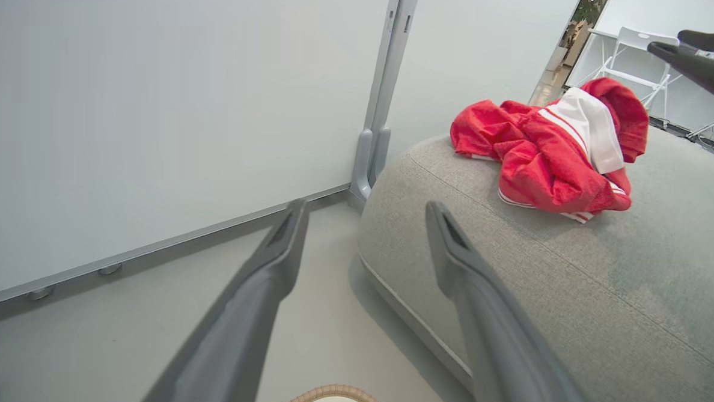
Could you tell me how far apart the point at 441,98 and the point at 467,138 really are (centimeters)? 50.5 cm
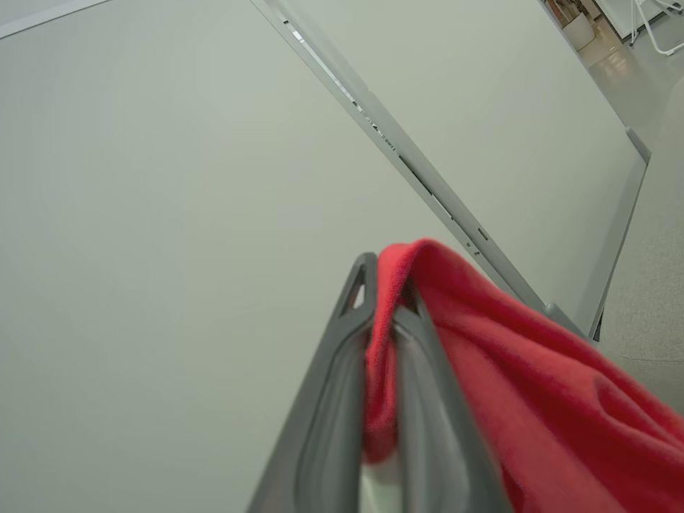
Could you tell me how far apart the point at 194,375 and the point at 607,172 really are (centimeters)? 129.1 cm
